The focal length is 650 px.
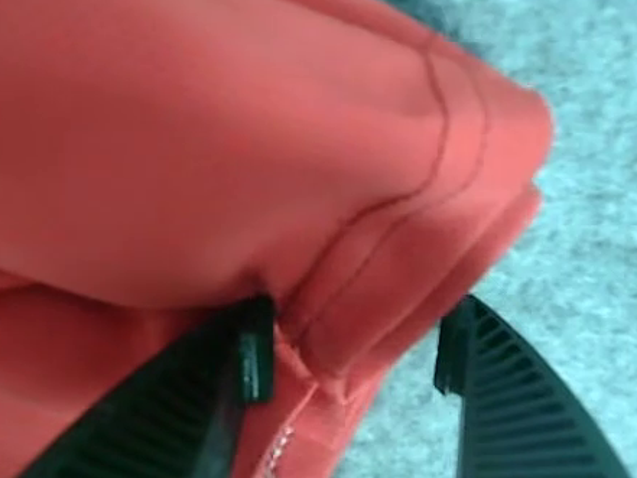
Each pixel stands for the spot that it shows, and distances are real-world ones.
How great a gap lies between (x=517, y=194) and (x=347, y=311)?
36mm

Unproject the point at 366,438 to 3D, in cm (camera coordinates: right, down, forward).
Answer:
(1.0, 4.1, 14.0)

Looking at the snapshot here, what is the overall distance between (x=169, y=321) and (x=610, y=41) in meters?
0.098

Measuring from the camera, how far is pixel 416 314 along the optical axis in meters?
0.114

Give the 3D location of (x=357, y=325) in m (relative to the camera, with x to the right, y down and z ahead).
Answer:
(0.007, 0.015, 0.116)

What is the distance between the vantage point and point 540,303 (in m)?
0.131

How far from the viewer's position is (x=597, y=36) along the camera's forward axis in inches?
4.60

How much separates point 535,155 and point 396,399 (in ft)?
0.195

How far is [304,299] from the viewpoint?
0.123m

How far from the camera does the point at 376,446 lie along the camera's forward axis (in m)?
0.141

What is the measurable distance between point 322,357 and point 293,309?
1.1cm

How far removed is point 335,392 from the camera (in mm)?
120

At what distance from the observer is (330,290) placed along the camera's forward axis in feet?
0.393

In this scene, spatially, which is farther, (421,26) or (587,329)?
(587,329)

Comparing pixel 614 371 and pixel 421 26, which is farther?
pixel 614 371

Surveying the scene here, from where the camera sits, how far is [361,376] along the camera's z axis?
118 mm

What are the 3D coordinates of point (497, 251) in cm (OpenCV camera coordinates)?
(3.1, 0.2, 11.4)

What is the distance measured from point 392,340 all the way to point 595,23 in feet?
0.223

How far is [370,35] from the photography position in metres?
0.106

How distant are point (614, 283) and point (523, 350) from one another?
36 mm
